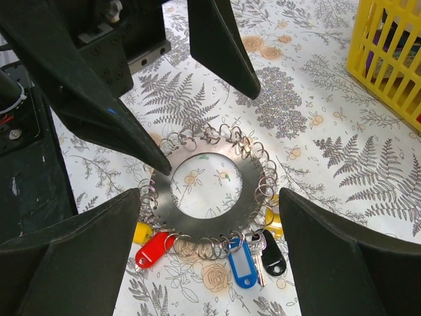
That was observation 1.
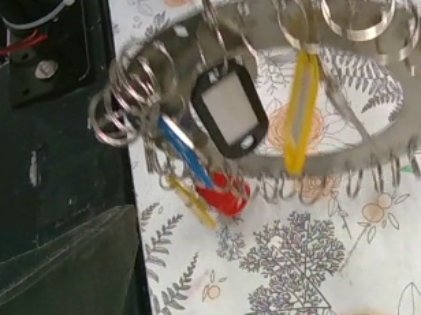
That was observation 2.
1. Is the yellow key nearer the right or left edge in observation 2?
Right
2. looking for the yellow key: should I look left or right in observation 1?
Left
